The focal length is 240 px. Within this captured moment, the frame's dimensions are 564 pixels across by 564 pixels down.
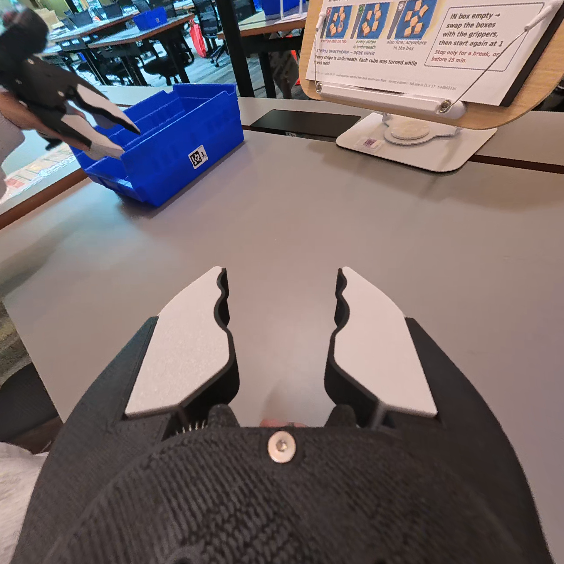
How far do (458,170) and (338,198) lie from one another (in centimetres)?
17.9

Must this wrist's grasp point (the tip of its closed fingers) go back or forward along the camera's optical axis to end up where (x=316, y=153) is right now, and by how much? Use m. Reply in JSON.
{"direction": "forward", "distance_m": 0.312}

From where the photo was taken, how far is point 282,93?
243.5cm

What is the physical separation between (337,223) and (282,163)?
0.684ft

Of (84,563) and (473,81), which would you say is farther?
(473,81)

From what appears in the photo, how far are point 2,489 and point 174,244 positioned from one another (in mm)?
301

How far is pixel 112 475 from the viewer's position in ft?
0.160

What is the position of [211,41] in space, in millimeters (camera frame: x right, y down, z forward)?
(-1314, -4491, 4419)

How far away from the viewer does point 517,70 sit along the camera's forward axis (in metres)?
0.225

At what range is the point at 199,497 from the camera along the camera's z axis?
0.043 m

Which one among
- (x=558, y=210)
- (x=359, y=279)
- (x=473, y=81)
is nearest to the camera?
(x=359, y=279)

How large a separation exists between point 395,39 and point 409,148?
15.3 cm

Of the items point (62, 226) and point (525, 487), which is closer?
point (525, 487)

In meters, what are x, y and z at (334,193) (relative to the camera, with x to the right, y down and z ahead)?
(0.083, -0.141, 0.377)

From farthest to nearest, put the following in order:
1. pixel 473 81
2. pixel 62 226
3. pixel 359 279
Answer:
pixel 62 226 > pixel 473 81 > pixel 359 279

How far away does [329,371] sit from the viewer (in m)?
0.075

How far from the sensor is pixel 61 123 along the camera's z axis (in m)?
0.343

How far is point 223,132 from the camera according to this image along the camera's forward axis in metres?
0.492

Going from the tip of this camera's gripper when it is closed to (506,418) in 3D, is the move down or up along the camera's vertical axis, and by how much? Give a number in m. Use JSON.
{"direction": "down", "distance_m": 0.110}

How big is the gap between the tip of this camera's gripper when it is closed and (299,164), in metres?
0.373

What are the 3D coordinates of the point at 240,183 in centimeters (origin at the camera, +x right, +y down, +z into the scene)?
(-7.8, -18.6, 44.5)

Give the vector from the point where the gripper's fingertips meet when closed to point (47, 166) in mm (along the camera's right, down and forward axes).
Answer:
(-649, -313, 509)

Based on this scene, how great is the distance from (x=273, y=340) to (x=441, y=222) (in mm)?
257

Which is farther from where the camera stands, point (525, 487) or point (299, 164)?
point (299, 164)

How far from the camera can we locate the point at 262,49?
178.0 centimetres

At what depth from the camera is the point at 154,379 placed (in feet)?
0.221

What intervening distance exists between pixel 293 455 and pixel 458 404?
0.046 metres
